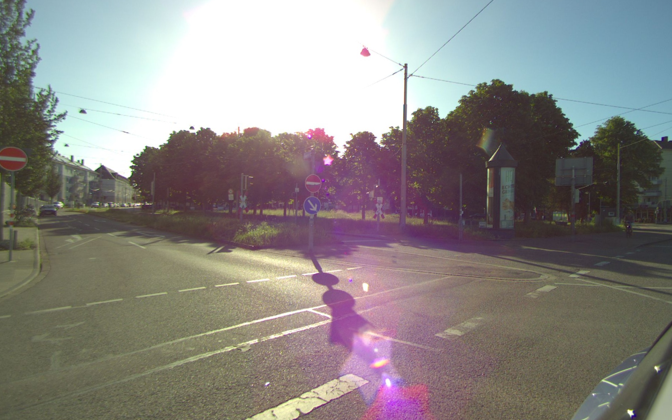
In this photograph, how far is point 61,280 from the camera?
7251 mm

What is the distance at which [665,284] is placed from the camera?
740 centimetres

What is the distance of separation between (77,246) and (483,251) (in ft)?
49.9

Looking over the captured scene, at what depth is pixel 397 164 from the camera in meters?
28.3

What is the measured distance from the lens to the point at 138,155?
68.0 meters

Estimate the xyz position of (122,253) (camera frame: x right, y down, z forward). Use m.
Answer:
(-6.91, 1.34, 11.31)

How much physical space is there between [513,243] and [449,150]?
17.9m

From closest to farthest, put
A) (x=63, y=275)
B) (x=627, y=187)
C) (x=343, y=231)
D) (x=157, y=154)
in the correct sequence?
(x=63, y=275), (x=343, y=231), (x=627, y=187), (x=157, y=154)

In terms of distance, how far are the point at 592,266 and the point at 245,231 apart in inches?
492

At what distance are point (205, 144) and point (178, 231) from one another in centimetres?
3175

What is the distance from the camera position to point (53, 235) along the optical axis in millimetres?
17541

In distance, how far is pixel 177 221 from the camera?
22920mm

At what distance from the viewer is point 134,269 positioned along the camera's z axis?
845cm

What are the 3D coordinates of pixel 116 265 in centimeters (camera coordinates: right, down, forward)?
(-567, 138, 900)

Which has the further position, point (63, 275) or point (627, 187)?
point (627, 187)

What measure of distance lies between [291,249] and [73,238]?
1137 centimetres

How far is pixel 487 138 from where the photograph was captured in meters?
29.0

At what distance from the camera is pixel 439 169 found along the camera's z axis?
36005 millimetres

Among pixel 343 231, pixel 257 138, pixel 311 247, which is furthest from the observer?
pixel 257 138

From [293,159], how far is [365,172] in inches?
295

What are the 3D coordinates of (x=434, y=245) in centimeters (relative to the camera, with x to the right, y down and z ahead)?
(444, 152, 1601)

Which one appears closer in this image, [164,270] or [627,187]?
[164,270]

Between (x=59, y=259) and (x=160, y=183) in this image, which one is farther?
(x=160, y=183)
